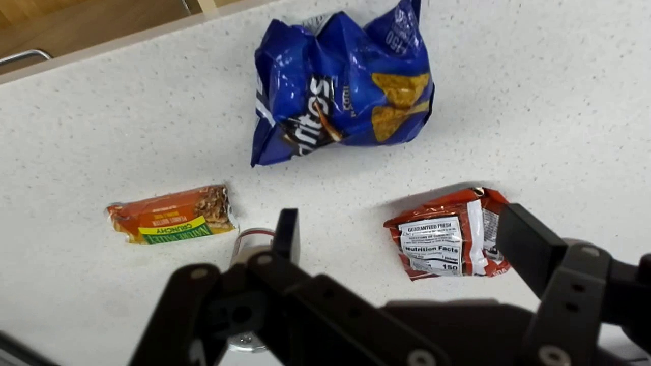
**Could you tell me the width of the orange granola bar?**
Approximately 1.7 in.

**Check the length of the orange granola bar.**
Approximately 4.5 in.

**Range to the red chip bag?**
Approximately 12.9 in.

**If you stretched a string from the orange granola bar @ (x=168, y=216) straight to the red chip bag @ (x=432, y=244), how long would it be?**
Approximately 9.3 in.

